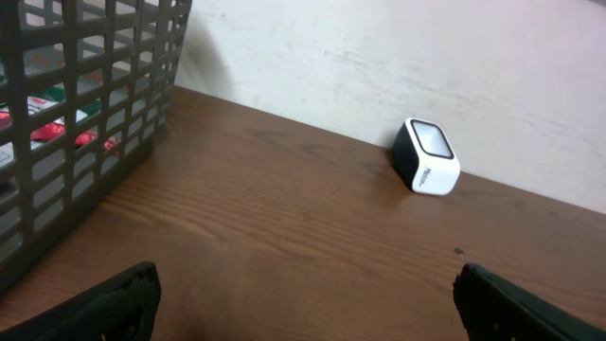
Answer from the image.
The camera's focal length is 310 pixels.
right of the claw: the basket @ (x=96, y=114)?
1. No
2. Yes
Answer: 1
What is the remaining forward travel for the fingers to reach the basket?
1. 3 inches
2. 6 inches
Answer: 2
